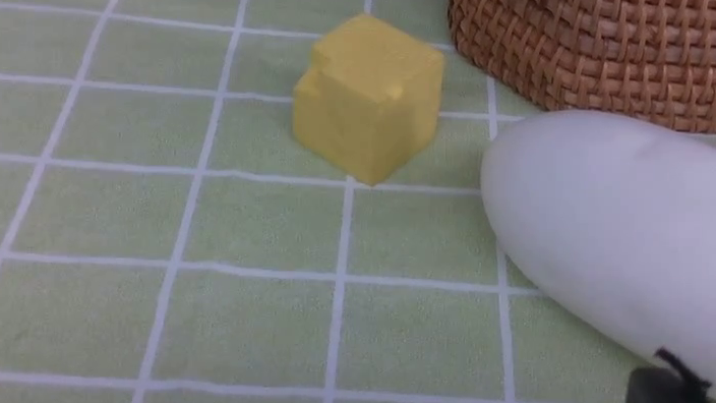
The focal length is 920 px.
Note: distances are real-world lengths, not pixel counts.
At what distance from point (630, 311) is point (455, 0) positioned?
159mm

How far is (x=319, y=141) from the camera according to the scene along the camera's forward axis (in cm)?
29.2

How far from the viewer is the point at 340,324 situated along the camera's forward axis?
0.250 m

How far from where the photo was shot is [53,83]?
0.316 metres

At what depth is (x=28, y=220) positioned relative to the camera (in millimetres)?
272

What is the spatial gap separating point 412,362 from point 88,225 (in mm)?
103

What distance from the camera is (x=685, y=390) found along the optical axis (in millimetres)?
102

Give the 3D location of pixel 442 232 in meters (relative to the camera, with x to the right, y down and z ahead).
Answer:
(0.026, 0.009, 0.276)

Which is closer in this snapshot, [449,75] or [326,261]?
[326,261]

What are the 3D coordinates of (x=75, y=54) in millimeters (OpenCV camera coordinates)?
(-98, -51, 328)

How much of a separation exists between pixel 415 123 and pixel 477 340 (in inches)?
2.91

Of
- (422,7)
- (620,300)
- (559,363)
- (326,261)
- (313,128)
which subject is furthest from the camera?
(422,7)

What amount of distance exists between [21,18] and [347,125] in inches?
5.52

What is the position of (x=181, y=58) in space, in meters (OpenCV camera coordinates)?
(-0.062, -0.051, 0.329)

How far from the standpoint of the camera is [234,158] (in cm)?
29.5

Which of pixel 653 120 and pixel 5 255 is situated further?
pixel 653 120

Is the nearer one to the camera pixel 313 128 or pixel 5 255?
pixel 5 255

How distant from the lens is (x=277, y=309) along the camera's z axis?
25.3 cm

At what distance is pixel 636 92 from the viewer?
0.299 meters

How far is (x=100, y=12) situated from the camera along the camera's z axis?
1.136 feet

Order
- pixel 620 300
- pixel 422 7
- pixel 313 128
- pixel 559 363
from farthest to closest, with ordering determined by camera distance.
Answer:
1. pixel 422 7
2. pixel 313 128
3. pixel 559 363
4. pixel 620 300

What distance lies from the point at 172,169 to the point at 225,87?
43 mm
